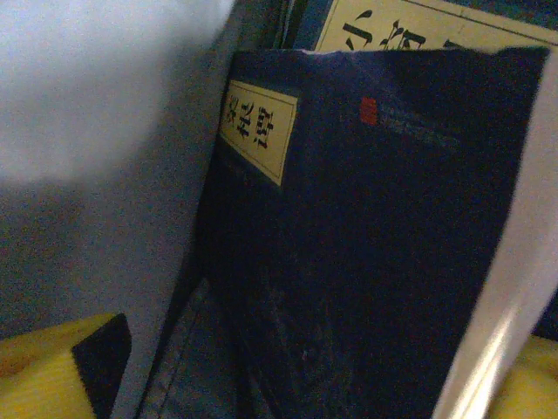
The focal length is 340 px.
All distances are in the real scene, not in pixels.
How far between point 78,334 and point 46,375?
14mm

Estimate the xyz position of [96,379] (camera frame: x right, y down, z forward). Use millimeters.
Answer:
(-43, 40, 81)

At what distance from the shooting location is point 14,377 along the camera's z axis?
0.200ft

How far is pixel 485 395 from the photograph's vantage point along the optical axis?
0.235 ft

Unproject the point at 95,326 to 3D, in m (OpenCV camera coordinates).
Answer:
(-0.044, 0.028, 0.082)

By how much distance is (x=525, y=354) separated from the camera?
6.9 centimetres

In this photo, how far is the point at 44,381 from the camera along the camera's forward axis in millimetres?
64

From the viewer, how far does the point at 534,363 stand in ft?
0.222

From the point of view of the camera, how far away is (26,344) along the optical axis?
73mm

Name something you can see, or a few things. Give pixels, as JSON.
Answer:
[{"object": "yellow cover", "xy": [410, 26]}, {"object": "dark-blue book", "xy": [375, 227]}]

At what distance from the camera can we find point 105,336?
0.084m

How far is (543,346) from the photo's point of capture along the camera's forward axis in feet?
0.237
